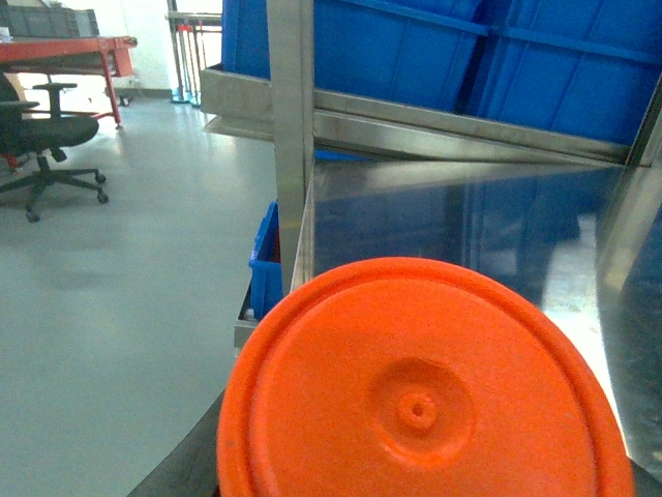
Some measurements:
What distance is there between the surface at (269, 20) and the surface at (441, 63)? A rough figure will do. about 33 cm
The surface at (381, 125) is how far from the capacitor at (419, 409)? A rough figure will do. about 68 cm
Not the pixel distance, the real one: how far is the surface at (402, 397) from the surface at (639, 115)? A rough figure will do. about 92 cm
